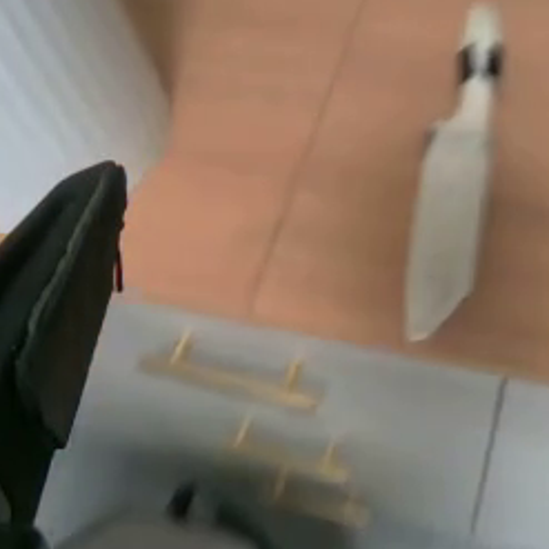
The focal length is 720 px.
> camera to the knife distance pls
I need it in cm. Answer in JSON.
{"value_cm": 43.7}
> camera to the brass handle seen at (x=283, y=394) distance pls
I need it in cm. Answer in JSON.
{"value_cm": 58.6}
> Grasp planning: width of the knife (cm)? Answer in JSON.
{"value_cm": 4.2}
> I'd like to know the distance between the brass handle seen at (x=283, y=394) and the knife seen at (x=447, y=230). I need it in cm. Answer in JSON.
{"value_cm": 23.3}
